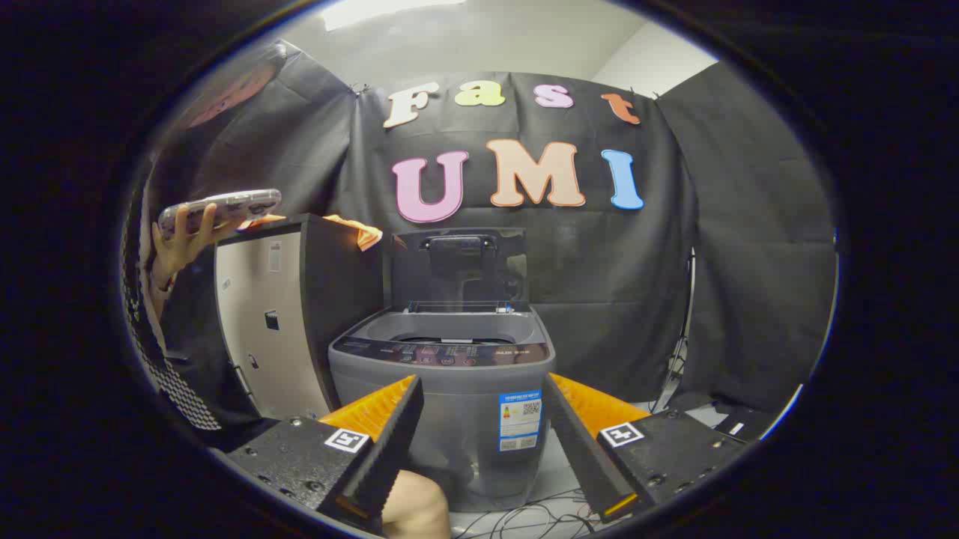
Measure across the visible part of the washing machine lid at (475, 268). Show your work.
Physical span ≈ 38.5 cm
Opposite edges: (391, 271), (526, 267)
Apparent span = sqrt((526 - 391)^2 + (271 - 267)^2) = 135 px
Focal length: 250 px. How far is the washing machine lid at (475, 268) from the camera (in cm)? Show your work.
Depth = focal length * physical span / apparent span = 250 * 38.5 / 135 = 71.3 cm
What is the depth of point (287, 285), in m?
0.334
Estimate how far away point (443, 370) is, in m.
0.292
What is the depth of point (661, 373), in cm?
80.3
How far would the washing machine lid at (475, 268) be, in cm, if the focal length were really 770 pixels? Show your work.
Depth = focal length * physical span / apparent span = 770 * 38.5 / 135 = 219.6 cm
